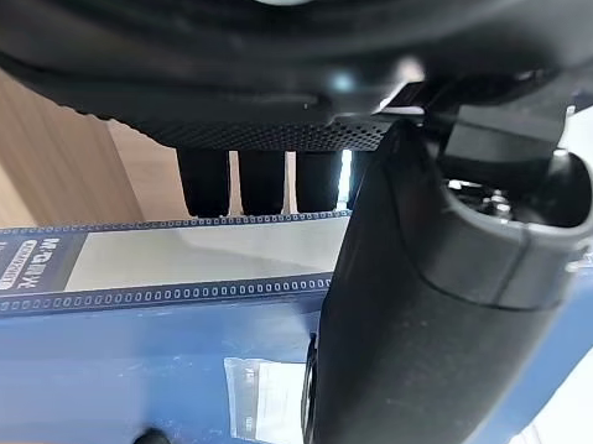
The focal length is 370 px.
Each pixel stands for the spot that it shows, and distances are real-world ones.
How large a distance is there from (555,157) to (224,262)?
3.20 inches

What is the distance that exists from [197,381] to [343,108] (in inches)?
3.76

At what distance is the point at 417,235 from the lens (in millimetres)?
57

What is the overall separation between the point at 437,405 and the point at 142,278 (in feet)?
0.256

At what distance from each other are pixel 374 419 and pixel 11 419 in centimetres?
12.9

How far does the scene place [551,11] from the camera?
0.049 m

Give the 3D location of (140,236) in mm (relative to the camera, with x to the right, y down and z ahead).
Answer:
(-47, 5, 115)

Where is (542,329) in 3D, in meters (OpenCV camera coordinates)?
(0.041, 0.018, 0.062)

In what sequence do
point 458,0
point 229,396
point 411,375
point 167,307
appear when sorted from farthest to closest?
point 229,396
point 167,307
point 411,375
point 458,0

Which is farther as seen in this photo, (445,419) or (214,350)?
(214,350)

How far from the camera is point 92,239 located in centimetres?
11.5

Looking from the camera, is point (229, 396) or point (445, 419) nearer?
point (445, 419)

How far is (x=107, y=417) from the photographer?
13.1 cm

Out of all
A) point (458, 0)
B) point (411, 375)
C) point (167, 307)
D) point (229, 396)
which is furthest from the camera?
point (229, 396)

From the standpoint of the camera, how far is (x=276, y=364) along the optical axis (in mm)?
109

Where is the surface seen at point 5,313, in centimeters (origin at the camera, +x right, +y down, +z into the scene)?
(-7.4, 2.3, 9.7)

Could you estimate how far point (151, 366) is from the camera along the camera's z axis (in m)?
0.112

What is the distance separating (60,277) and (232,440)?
0.276 ft

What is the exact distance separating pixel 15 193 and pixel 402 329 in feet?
1.776

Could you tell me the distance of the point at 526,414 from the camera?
0.157 meters

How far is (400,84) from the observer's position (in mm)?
57

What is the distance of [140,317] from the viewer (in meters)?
0.098

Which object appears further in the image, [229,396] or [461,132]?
[229,396]
